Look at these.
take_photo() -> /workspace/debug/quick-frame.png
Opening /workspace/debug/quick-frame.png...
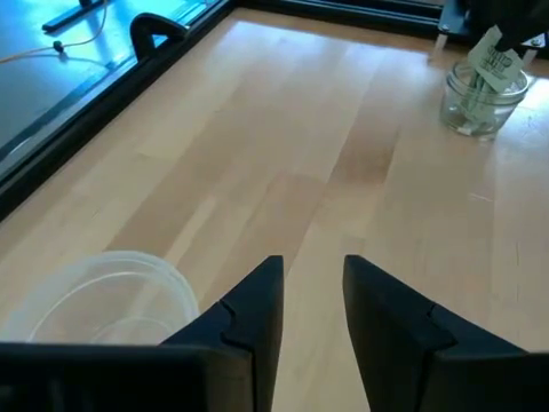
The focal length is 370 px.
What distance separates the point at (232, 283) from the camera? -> The point at (232, 283) has a depth from the camera of 272 millimetres.
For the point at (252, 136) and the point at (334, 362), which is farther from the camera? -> In terms of distance to the camera, between the point at (252, 136) and the point at (334, 362) the larger belongs to the point at (252, 136).
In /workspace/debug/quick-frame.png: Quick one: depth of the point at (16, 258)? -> The point at (16, 258) appears at a camera distance of 284 millimetres.
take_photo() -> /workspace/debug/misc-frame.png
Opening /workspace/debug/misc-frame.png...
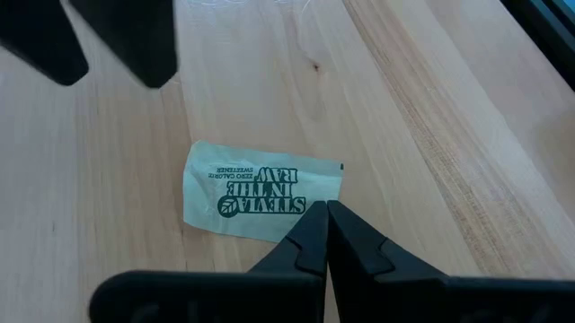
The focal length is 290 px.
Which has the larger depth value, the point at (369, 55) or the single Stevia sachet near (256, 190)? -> From the camera's viewpoint, the farther of the point at (369, 55) and the single Stevia sachet near (256, 190) is the point at (369, 55).
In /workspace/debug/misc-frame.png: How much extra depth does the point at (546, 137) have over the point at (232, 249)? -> From the camera, the point at (546, 137) is more distant than the point at (232, 249) by 25 millimetres.
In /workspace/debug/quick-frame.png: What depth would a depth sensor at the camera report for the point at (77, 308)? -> Along the camera's viewing axis, the point at (77, 308) is 226 millimetres out.
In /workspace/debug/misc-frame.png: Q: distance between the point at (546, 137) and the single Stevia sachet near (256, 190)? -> The point at (546, 137) and the single Stevia sachet near (256, 190) sit about 134 millimetres from each other.
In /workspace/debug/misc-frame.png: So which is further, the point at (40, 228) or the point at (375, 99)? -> Between the point at (40, 228) and the point at (375, 99), the object deeper in the scene is the point at (375, 99).
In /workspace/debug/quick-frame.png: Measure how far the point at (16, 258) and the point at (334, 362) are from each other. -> A straight line from the point at (16, 258) to the point at (334, 362) would be 252 millimetres long.
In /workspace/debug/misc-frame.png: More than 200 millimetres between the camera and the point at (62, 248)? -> no
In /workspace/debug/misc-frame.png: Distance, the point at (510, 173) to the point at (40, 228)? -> The direct distance between the point at (510, 173) and the point at (40, 228) works out to 190 millimetres.
